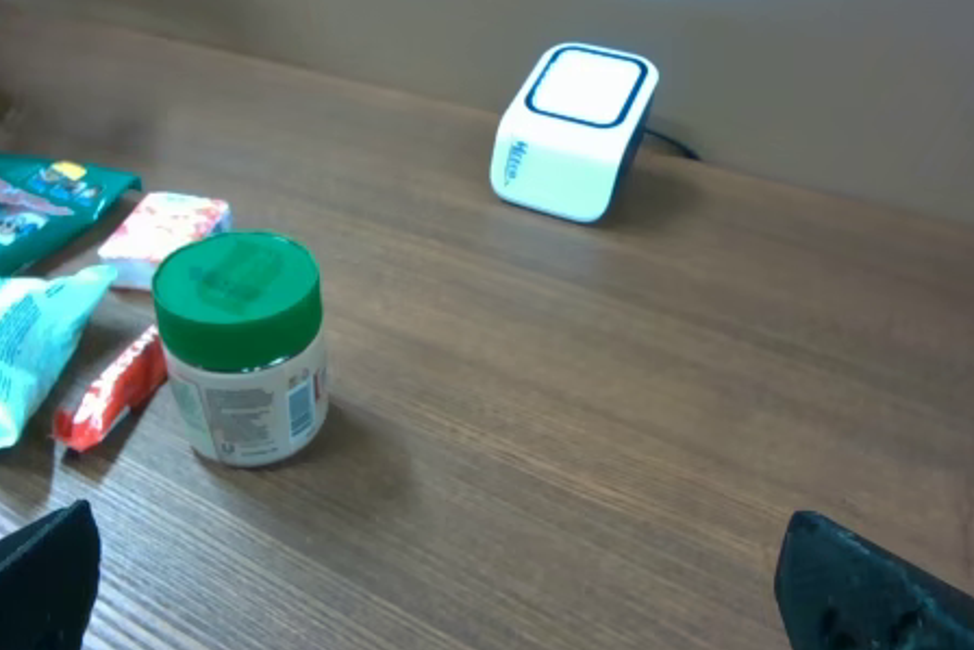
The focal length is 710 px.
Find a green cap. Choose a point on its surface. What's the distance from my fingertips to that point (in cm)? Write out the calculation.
Where the fingertips would meet: at (437, 545), depth ≈ 9.5 cm
Green cap: at (235, 285), depth ≈ 27.4 cm
Ahead = object depth − fingertip depth = 27.4 − 9.5 = 17.9 cm
Right of the fingertips ≈ -7.9 cm
Down from the fingertips ≈ -3.5 cm
Distance = √(ahead² + right² + down²) = √(17.9² + (-7.9)² + (-3.5)²) = 19.9 cm
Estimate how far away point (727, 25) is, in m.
0.541
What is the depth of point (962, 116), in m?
0.502
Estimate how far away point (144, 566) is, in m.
0.267
